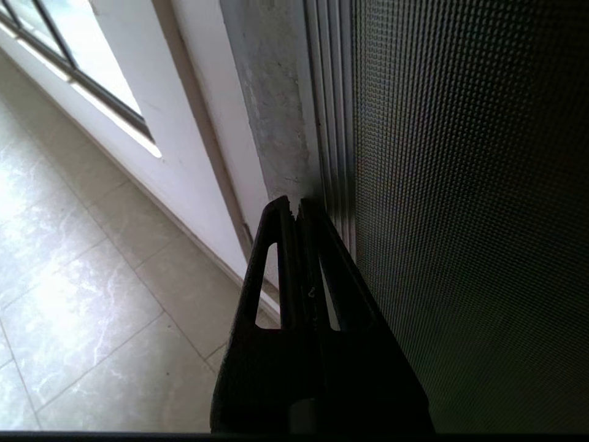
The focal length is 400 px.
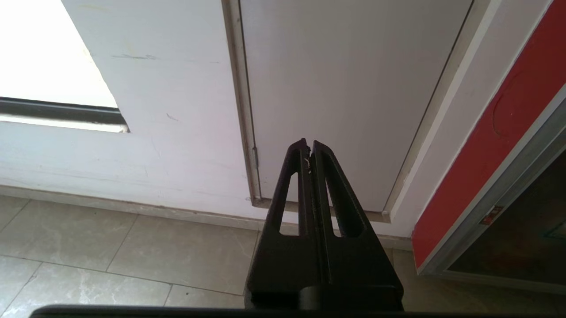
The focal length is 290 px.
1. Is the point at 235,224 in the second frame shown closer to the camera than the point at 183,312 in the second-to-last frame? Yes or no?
yes
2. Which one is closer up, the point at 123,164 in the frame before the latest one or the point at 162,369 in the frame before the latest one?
the point at 162,369 in the frame before the latest one
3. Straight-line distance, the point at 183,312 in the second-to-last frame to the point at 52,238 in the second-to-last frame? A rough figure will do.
about 91 centimetres
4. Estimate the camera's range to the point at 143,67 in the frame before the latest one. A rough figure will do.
about 95 centimetres
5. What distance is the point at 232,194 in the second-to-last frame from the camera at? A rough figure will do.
about 109 centimetres
